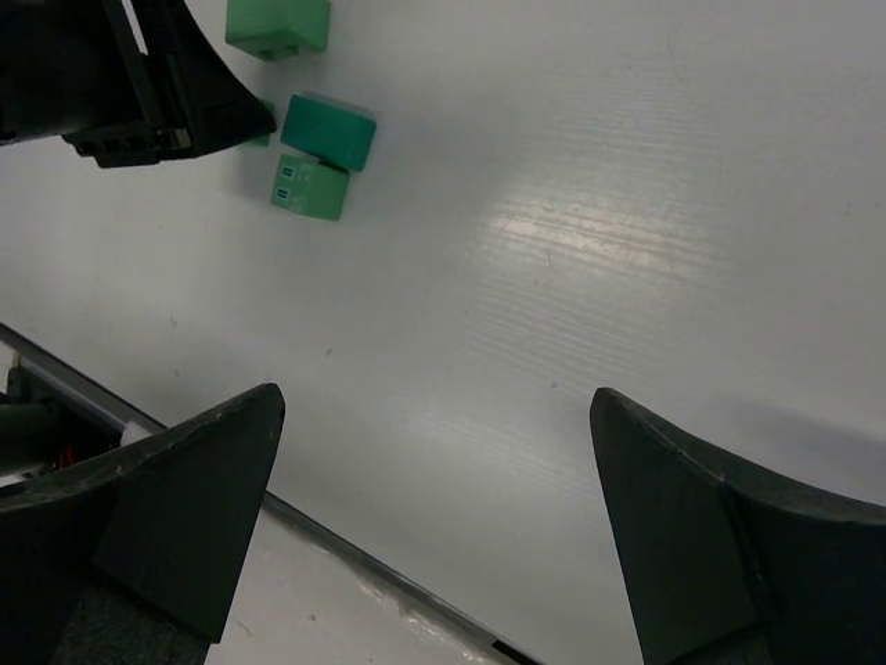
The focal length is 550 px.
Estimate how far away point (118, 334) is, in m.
0.46
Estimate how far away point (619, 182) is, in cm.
24.3
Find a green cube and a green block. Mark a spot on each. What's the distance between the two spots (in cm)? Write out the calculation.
Green cube: at (269, 28), depth ≈ 31.3 cm
Green block: at (337, 135), depth ≈ 30.9 cm
Offset across the image ≈ 7.7 cm
Depth offset = 31.3 - 30.9 = 0.4 cm
Distance = √(offset across the image² + depth offset²) = √(7.7² + 0.4²) = 7.7 cm
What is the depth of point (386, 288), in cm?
31.2
